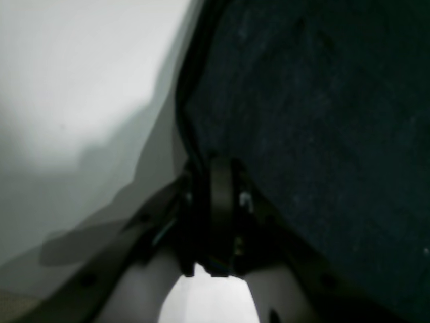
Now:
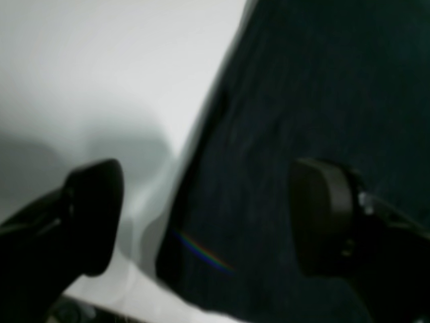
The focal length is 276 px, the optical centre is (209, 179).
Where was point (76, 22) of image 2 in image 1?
out of view
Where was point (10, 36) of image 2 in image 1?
out of view
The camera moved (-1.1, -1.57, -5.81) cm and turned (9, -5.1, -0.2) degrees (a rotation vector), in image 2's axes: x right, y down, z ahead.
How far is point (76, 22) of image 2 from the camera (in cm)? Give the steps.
Same point in image 1: out of view, so can't triangulate
Depth ~ 17.6 cm
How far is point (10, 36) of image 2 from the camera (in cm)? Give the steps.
Same point in image 1: out of view, so can't triangulate
Depth ~ 16.8 cm
